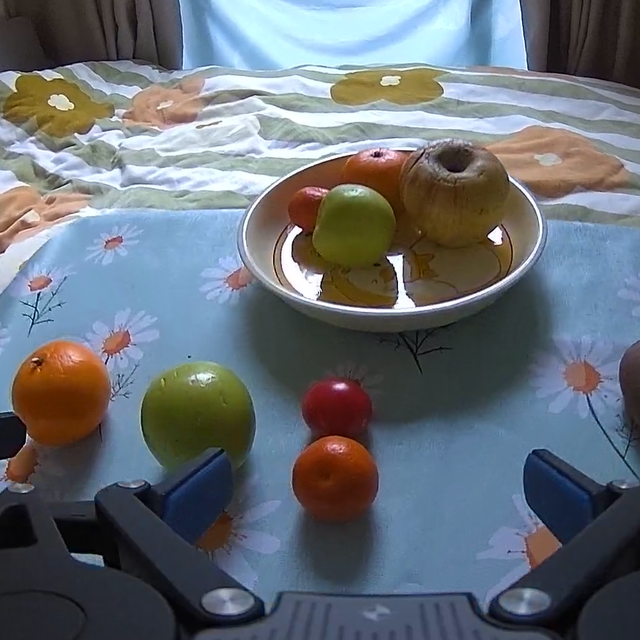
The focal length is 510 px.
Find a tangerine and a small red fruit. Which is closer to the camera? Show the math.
Tangerine: pixel (335, 476), depth ≈ 19.8 cm
Small red fruit: pixel (336, 407), depth ≈ 23.1 cm
Comparison: 19.8 < 23.1
Closer: tangerine
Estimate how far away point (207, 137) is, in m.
0.97
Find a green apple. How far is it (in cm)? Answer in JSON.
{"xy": [197, 414], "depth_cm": 20.5}
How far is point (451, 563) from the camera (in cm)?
19.5
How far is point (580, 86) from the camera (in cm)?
104.0
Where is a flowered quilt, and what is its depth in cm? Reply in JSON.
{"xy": [233, 116], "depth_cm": 102.9}
